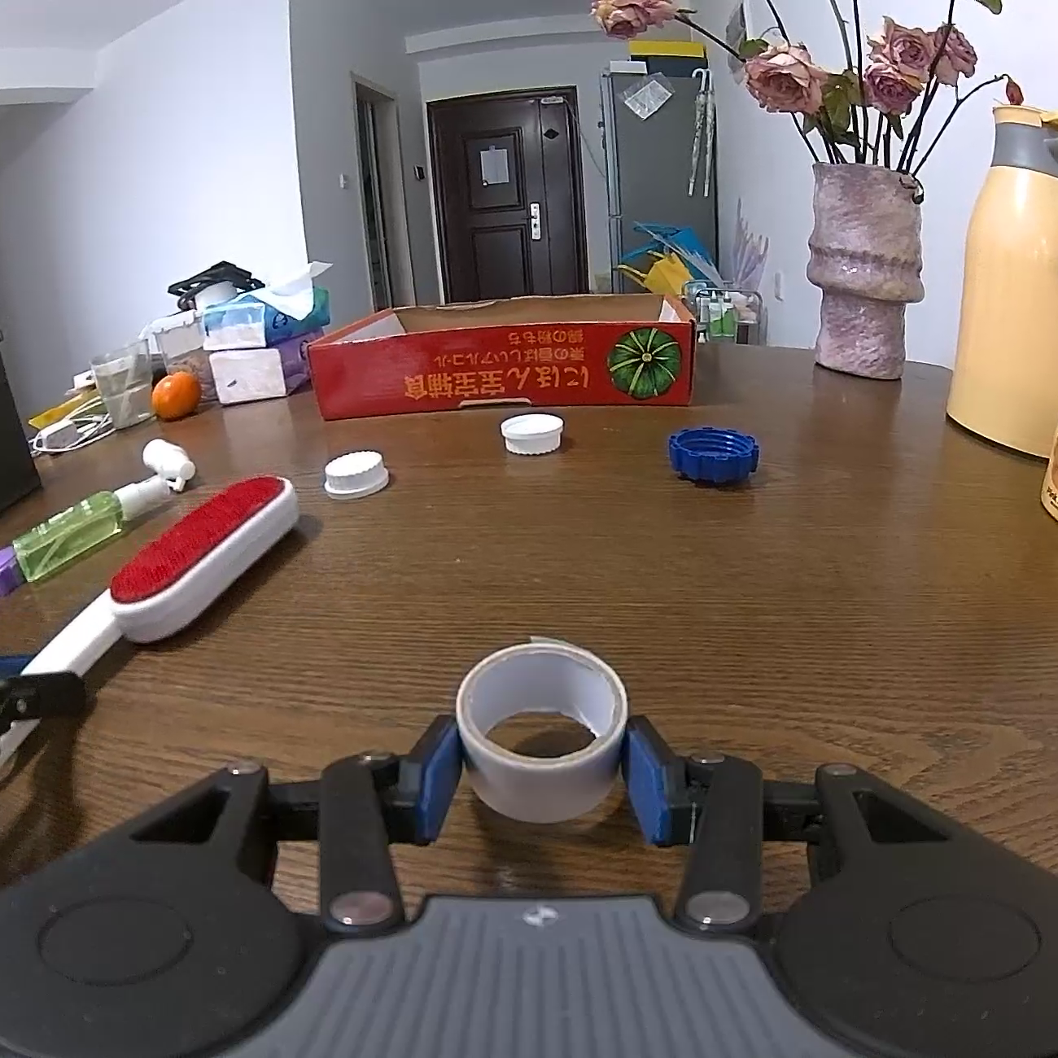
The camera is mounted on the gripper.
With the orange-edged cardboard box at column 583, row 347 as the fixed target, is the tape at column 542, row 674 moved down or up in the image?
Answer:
up
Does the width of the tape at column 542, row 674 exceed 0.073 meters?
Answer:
no
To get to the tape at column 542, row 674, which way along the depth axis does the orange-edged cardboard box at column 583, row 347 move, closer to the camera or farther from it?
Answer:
closer
